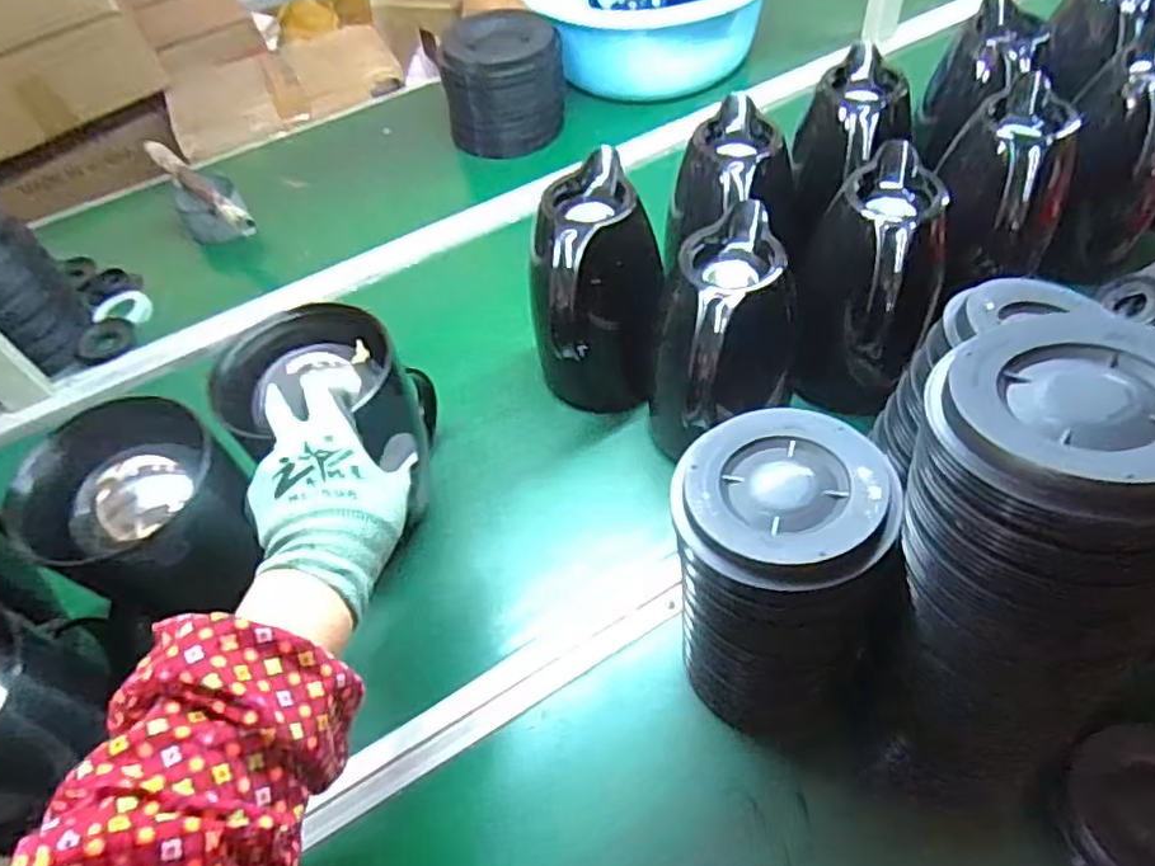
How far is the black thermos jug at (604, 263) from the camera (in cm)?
63.8
